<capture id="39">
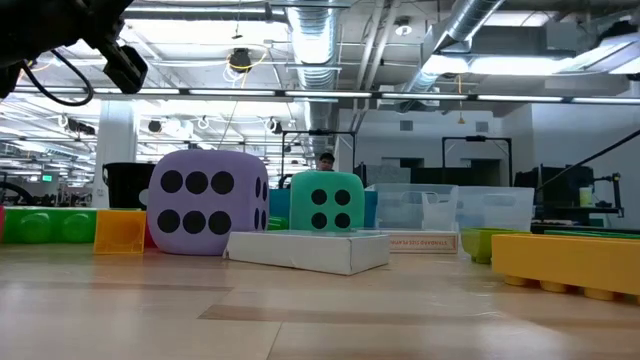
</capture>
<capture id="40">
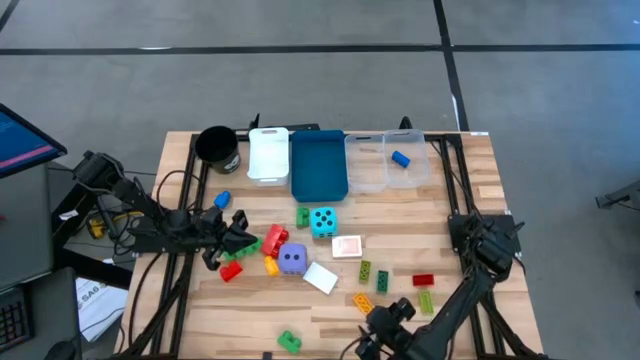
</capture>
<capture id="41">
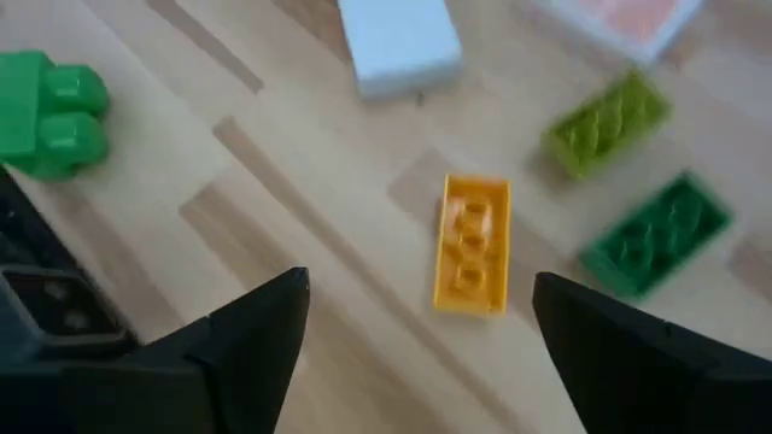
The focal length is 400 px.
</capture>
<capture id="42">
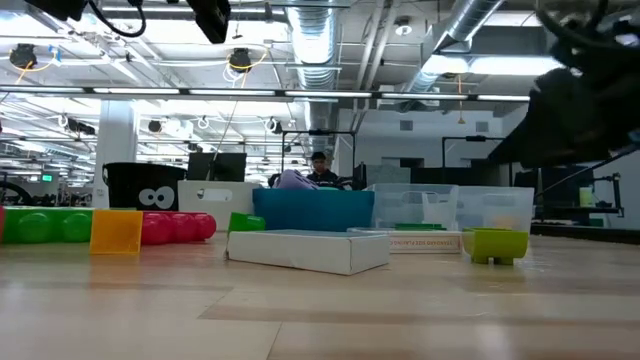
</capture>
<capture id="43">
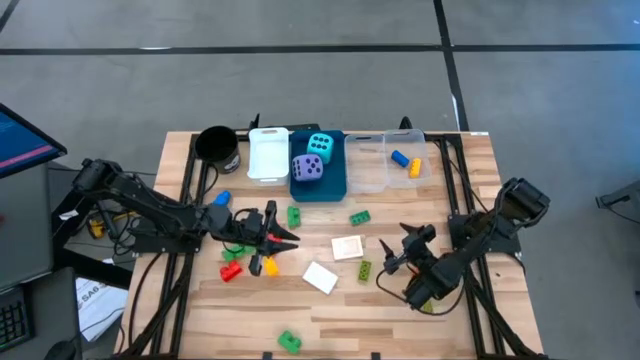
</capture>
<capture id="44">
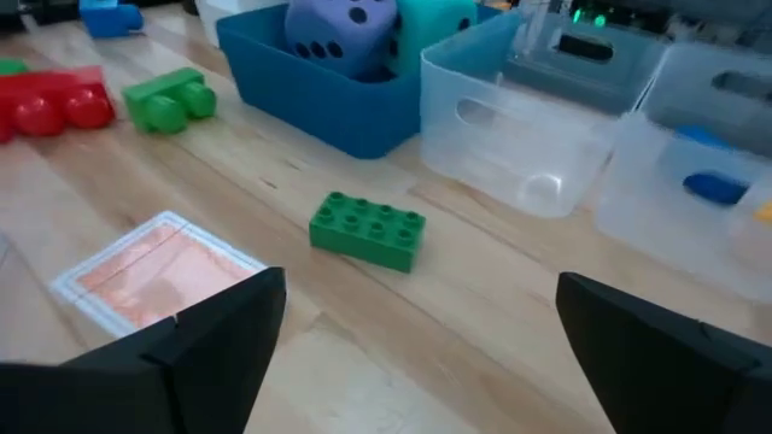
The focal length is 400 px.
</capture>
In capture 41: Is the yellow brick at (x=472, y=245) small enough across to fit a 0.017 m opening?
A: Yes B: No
B: No
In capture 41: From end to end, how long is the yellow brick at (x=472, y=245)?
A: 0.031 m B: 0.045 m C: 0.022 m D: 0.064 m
D: 0.064 m
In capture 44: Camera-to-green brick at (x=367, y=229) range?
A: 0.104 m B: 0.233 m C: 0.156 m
B: 0.233 m
